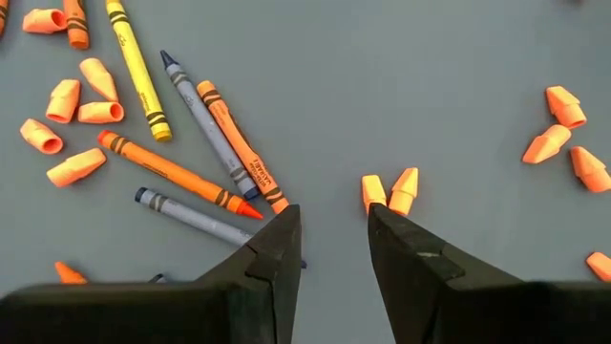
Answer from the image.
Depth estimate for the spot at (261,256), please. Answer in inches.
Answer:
2.7 in
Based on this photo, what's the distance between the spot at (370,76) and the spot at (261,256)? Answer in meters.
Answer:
0.132 m
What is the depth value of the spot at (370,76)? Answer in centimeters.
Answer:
17.0 cm
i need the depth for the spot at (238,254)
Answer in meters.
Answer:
0.070 m
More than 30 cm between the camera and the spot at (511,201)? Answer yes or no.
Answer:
no
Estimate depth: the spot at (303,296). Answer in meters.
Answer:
0.155 m
